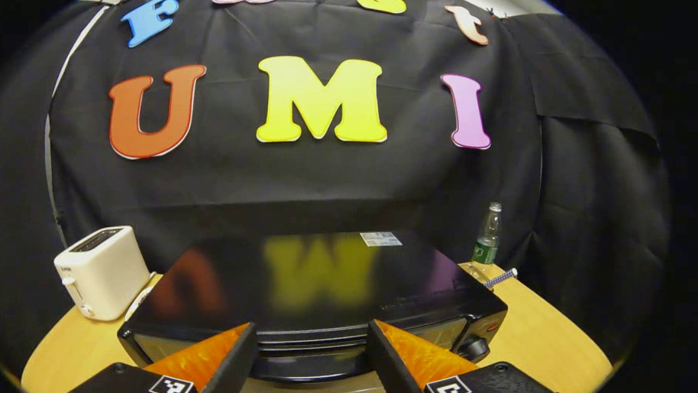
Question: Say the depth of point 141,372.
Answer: around 4 centimeters

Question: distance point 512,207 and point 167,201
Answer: around 105 centimeters

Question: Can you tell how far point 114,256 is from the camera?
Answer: around 27 centimeters

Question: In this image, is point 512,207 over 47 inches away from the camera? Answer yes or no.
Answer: no

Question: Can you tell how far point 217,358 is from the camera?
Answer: around 8 centimeters

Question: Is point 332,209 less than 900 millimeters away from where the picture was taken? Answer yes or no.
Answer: yes

